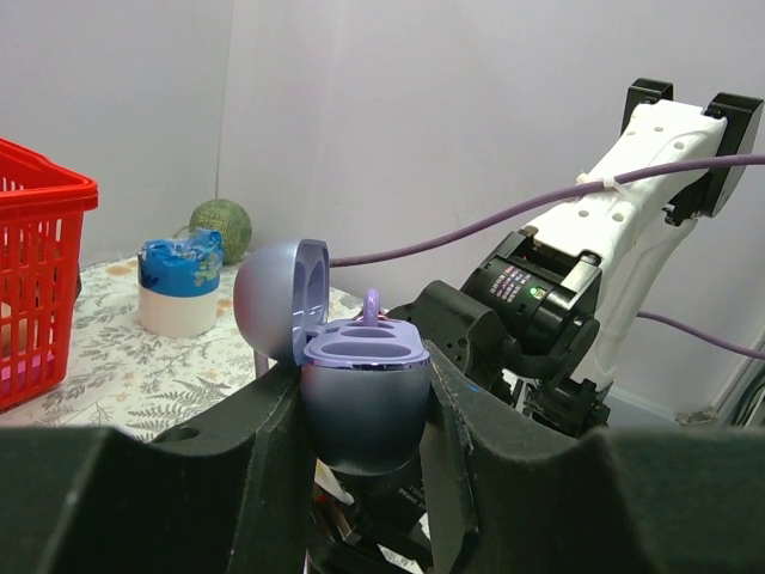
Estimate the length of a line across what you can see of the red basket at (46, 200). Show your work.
Actual size ≈ 24.5 cm
Opposite edges: (49, 162), (49, 389)
Apparent size = 389 − 162 = 227 px
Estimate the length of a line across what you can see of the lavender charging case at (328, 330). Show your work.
Actual size ≈ 5.2 cm
Opposite edges: (275, 244), (408, 460)
Apparent size = √((408 − 275)² + (460 − 244)²) = 254 px
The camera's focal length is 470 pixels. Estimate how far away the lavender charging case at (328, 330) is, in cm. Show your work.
Distance from the camera = focal length × actual size ÷ apparent size = 470 × 5.2 ÷ 254 = 9.6 cm
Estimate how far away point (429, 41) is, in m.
0.763
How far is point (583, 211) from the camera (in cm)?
32.5
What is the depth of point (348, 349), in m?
0.103
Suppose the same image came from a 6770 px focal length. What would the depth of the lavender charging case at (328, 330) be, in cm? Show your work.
Distance from the camera = focal length × actual size ÷ apparent size = 6770 × 5.2 ÷ 254 = 138.6 cm
